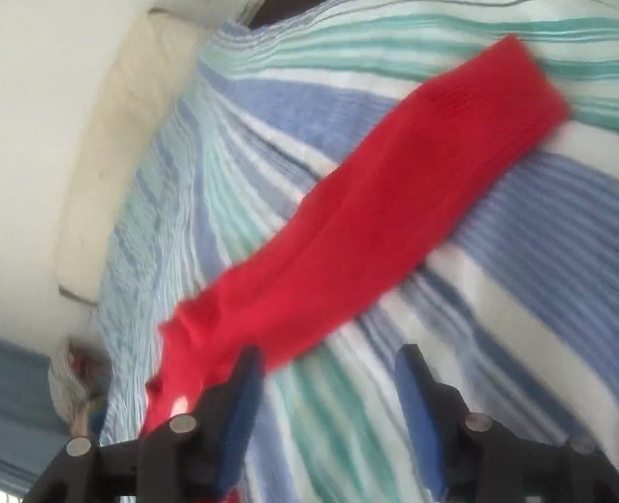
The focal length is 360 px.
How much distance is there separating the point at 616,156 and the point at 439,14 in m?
0.143

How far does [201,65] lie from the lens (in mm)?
1298

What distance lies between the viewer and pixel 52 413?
1.858 metres

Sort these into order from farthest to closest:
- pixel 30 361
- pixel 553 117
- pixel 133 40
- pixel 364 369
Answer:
pixel 30 361
pixel 133 40
pixel 364 369
pixel 553 117

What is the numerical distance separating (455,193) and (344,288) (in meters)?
0.073

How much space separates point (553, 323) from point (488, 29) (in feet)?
0.471

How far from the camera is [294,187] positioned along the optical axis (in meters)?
0.282

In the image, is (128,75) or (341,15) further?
(128,75)

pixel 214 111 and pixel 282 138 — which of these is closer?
pixel 282 138

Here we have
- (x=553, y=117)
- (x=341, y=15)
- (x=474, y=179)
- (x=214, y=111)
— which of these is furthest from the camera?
(x=214, y=111)

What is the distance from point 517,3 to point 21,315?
114.26 inches

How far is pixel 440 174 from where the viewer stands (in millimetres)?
146

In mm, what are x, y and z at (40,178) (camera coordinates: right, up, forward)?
(-1523, 421, 1600)

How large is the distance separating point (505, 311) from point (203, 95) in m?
1.327

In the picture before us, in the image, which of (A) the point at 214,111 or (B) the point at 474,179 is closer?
(B) the point at 474,179

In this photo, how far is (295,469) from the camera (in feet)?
0.594

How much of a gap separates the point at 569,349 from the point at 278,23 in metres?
0.693

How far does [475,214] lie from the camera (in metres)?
0.131

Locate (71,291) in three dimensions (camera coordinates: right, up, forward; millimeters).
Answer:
(-1481, -236, 1888)

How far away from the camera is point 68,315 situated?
6.814 ft

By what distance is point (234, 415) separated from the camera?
82 mm

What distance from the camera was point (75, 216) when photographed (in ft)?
5.414

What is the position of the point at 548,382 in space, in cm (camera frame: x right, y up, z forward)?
(7.3, -4.0, 8.8)
